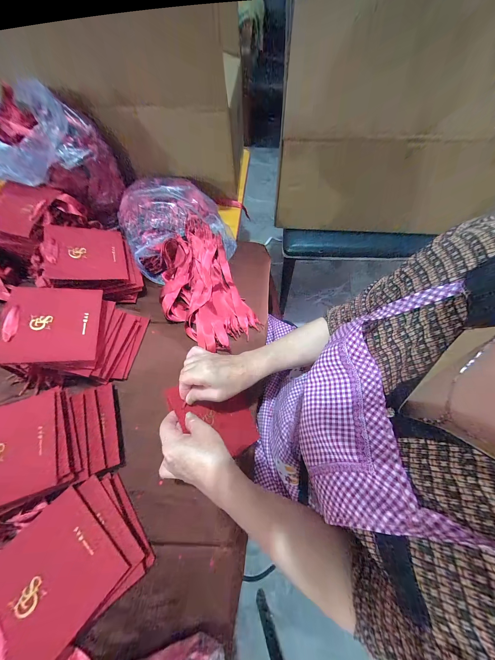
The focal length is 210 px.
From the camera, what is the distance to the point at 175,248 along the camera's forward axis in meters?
0.509

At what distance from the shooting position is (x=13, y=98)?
0.464 m

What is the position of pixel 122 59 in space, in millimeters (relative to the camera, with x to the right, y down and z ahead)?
(-272, -588, 464)

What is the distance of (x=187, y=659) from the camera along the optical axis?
23.8cm

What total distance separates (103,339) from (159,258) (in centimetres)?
23.0

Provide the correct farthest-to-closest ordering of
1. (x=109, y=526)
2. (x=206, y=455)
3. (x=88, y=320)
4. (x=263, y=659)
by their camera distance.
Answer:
(x=263, y=659), (x=88, y=320), (x=109, y=526), (x=206, y=455)

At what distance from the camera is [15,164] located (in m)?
0.453

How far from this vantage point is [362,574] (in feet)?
0.740

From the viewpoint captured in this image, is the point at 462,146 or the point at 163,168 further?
the point at 163,168

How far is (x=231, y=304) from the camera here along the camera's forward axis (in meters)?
0.496

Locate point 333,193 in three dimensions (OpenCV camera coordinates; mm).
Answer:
(233, -373, 582)

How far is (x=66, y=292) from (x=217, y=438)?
0.392m

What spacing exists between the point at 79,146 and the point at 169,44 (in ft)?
0.945

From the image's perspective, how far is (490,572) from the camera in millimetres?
130

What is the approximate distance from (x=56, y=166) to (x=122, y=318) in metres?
0.383

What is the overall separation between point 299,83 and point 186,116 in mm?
466

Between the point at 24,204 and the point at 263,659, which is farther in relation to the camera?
the point at 263,659

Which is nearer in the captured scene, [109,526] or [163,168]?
[109,526]

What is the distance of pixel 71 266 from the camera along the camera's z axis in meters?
0.441

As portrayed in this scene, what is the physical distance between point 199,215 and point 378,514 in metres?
0.638

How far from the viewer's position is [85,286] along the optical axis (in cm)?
45.2

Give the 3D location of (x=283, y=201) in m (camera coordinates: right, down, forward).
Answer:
(0.105, -0.369, 0.613)

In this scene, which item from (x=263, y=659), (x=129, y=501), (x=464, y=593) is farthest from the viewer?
(x=263, y=659)
